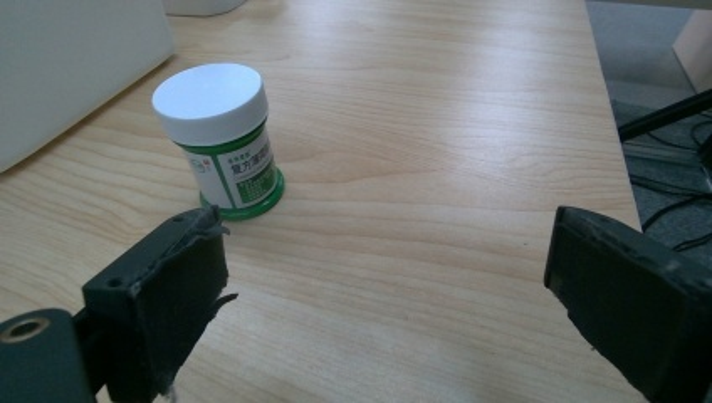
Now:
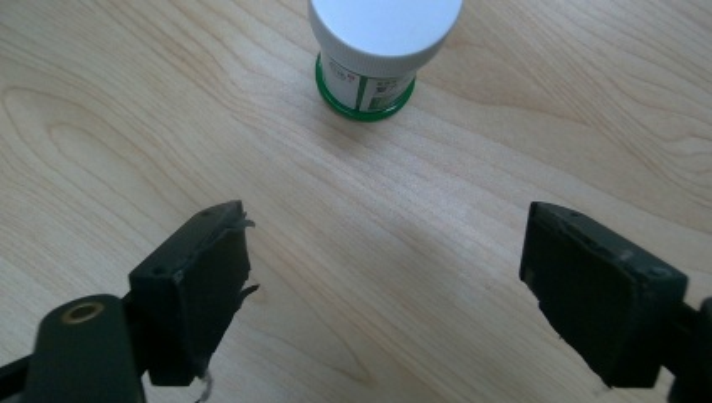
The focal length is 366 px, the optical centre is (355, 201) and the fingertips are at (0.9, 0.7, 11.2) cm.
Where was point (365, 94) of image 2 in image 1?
[228, 182]
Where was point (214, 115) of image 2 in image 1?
[108, 251]
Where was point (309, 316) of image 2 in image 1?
out of view
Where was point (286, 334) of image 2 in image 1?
out of view
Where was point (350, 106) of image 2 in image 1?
[228, 206]
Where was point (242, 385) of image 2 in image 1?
out of view
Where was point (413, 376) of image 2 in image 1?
out of view
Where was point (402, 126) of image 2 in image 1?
[282, 214]
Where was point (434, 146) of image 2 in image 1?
[313, 220]
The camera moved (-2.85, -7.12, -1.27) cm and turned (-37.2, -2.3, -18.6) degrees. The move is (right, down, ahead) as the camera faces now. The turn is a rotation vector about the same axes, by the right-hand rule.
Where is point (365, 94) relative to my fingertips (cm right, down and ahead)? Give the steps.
Match in image 1: (228, 182)
Lens distortion: small
With the camera's turn undone = (228, 182) rotated by (37.2, 2.3, 18.6) degrees = (268, -160)
Shift in y = -160 - 94 = -254 px
Pixels from centre = -160 - 201 = -361 px
Depth = (focal length × move down - pixels from centre × move ahead) / shift = (366 × (-7.12) - (-361) × (-1.27)) / (-254) = (-2605.92 - 458.47) / (-254) = -3064.39 / (-254) = 12.1 cm
Right of the camera = (x - centre x) × depth / focal length = (365 - 355) × 12.1 / 366 = 0.3 cm
Down from the camera = (y - centre y) × depth / focal length = (94 - 201) × 12.1 / 366 = -3.5 cm
Offset = (right, down, depth) - fingertips = (0.3, -3.5, 12.1) - (0.9, 0.7, 11.2) = (-0.6, -4.2, 0.9) cm
Between the fingers? no
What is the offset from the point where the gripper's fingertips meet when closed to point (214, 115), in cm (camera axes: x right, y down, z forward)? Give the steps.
Match in image 1: (108, 251)
Lens distortion: small
With the camera's turn undone = (108, 251) rotated by (37.2, 2.3, 18.6) degrees = (118, -103)
Shift in y = -103 - 115 = -218 px
Pixels from centre = -103 - 201 = -304 px
Depth = (focal length × move down - pixels from centre × move ahead) / shift = (366 × (-7.12) - (-304) × (-1.27)) / (-218) = (-2605.92 - 386.08) / (-218) = -2992 / (-218) = 13.7 cm
Right of the camera = (x - centre x) × depth / focal length = (214 - 355) × 13.7 / 366 = -5.3 cm
Down from the camera = (y - centre y) × depth / focal length = (115 - 201) × 13.7 / 366 = -3.2 cm
Offset = (right, down, depth) - fingertips = (-5.3, -3.2, 13.7) - (0.9, 0.7, 11.2) = (-6.2, -3.9, 2.5) cm
Between the fingers? no
